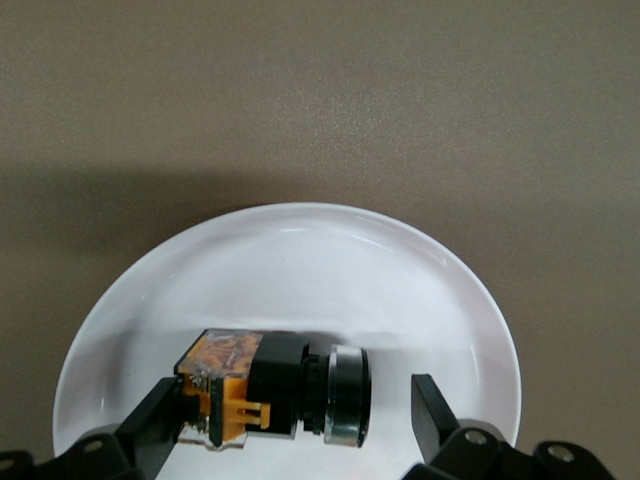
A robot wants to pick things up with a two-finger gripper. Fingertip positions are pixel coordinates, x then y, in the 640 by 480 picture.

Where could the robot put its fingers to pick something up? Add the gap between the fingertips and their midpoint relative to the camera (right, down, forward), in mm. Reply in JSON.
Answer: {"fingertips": [[261, 453], [292, 280]], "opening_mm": 75, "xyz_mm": [-18, 51, 152]}

